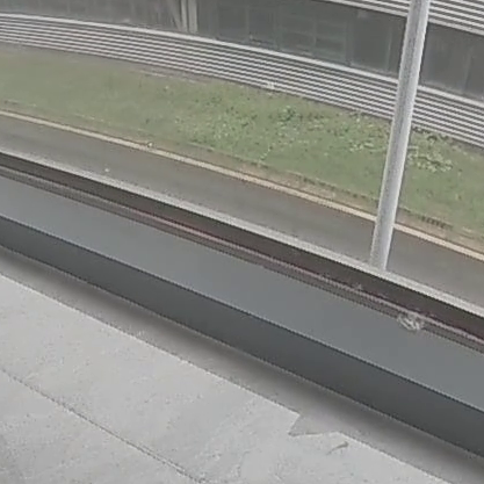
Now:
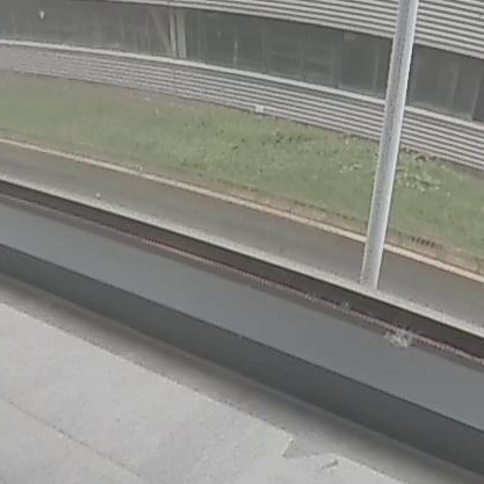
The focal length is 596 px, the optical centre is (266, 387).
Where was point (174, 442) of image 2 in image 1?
[183, 421]
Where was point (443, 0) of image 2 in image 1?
out of view
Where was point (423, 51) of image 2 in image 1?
[436, 31]
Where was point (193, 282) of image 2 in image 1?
[203, 261]
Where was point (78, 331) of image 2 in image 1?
[87, 309]
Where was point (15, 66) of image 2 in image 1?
[25, 42]
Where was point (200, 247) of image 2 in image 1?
[210, 226]
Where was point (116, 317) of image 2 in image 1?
[125, 295]
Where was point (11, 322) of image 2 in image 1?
[19, 299]
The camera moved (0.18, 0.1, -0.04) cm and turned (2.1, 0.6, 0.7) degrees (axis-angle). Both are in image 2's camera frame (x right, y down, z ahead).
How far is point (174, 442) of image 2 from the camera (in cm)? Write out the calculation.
In image 1: (183, 421)
Lens distortion: small
With the camera's turn undone = (183, 421) rotated by (-2.1, -0.6, -0.7) degrees = (177, 444)
Disparity in x = 177 - 174 = 3 px, too small to triangulate
Estimated depth ~ 43.5 cm
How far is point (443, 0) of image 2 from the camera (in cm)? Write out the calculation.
In image 1: out of view, so can't triangulate
Estimated depth ~ 31.2 cm
